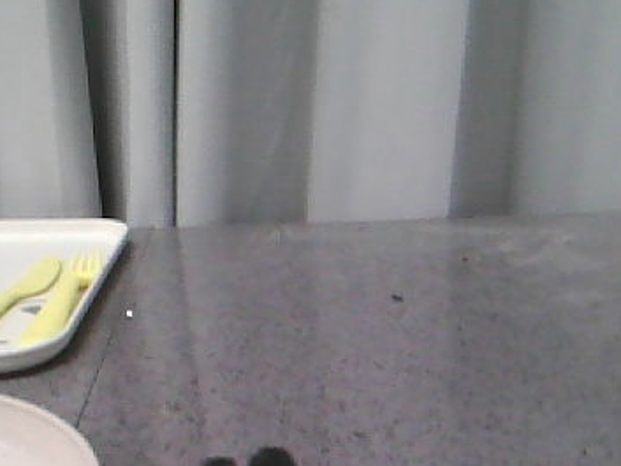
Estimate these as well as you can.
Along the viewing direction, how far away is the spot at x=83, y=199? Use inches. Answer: 28.0 inches
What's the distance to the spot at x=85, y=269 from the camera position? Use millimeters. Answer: 570 millimeters
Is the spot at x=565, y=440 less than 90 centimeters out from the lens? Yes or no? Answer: yes
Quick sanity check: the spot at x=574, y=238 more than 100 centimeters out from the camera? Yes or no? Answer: no
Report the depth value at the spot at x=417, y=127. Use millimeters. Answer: 724 millimeters
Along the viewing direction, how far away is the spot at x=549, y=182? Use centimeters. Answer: 75.6 centimeters
